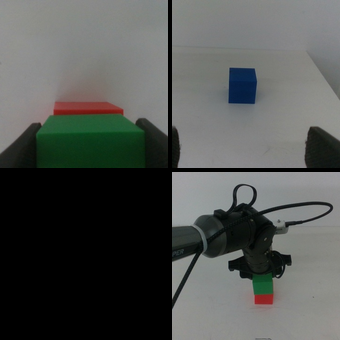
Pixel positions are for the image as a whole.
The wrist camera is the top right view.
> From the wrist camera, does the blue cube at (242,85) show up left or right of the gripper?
right
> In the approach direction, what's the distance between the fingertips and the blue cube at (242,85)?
25.6 centimetres
